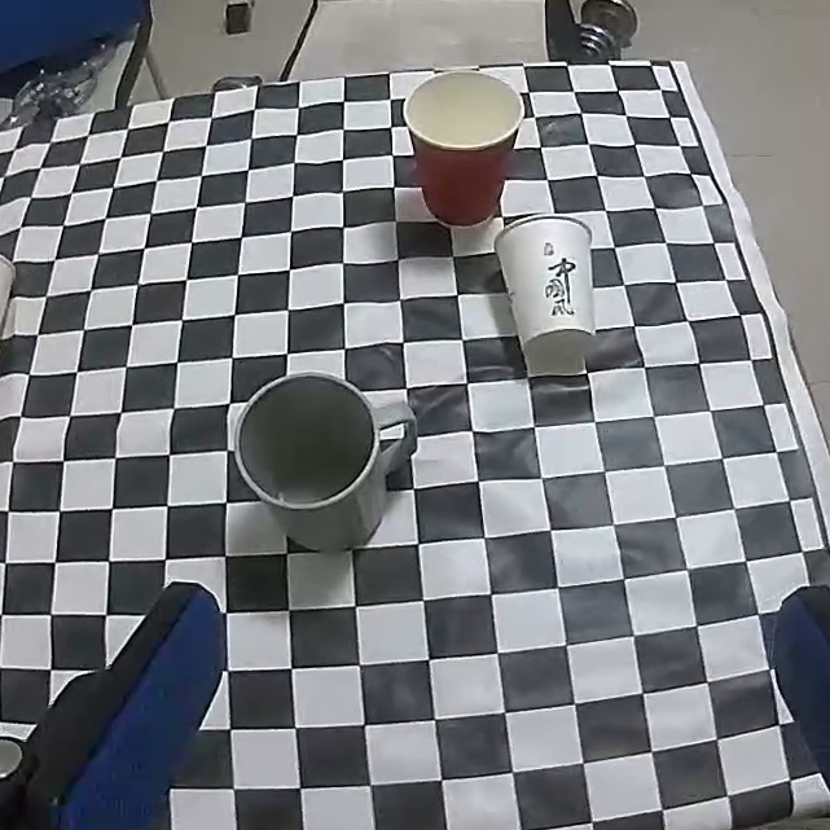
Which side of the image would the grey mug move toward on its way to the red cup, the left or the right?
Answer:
right
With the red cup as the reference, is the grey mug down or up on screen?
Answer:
down
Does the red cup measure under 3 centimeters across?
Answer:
no
